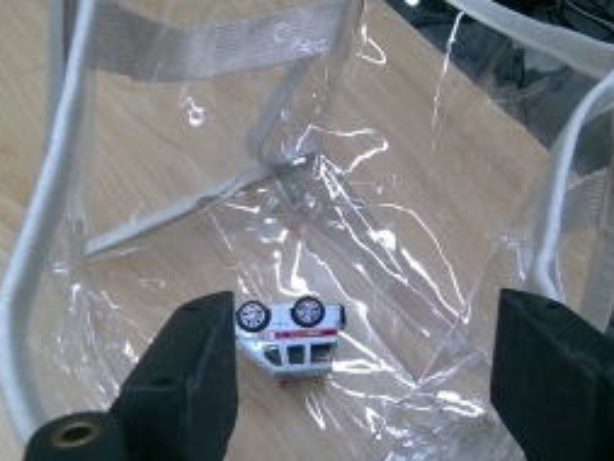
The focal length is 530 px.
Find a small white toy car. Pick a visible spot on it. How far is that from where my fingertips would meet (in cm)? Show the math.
Where the fingertips would meet: pixel (363, 321), depth ≈ 11.2 cm
Small white toy car: pixel (290, 333), depth ≈ 26.3 cm
Forward = object depth - fingertip depth = 26.3 - 11.2 = 15.1 cm
Right of the fingertips ≈ -2.5 cm
Down from the fingertips ≈ 1.5 cm
Total distance = √(forward² + right² + down²) = √(15.1² + (-2.5)² + 1.5²) = 15.4 cm
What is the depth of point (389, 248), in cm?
34.5
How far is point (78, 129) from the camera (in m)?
0.108
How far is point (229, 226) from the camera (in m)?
0.337
